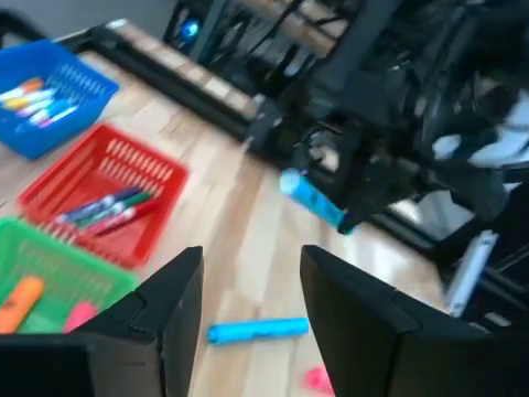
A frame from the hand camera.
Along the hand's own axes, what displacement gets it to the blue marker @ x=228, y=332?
0.2 inches to the left, 6.9 inches down and 7.0 inches forward to reach the blue marker @ x=228, y=332.
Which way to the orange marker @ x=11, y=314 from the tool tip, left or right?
For the orange marker @ x=11, y=314, it's left.
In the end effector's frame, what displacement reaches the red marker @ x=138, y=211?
The hand-frame displacement from the fingertips to the red marker @ x=138, y=211 is 4.1 inches to the left, 3.5 inches down and 10.6 inches forward.
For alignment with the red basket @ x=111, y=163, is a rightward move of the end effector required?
no
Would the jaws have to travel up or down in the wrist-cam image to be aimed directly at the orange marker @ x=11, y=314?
Down in the wrist-cam view.
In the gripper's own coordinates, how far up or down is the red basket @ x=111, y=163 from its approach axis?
In the end effector's frame, the vertical correction needed to align with the red basket @ x=111, y=163 is 1.7 inches down.
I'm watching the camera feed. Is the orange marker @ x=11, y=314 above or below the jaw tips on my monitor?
The orange marker @ x=11, y=314 appears below the jaw tips in the image.
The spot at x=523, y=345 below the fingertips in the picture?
Yes.
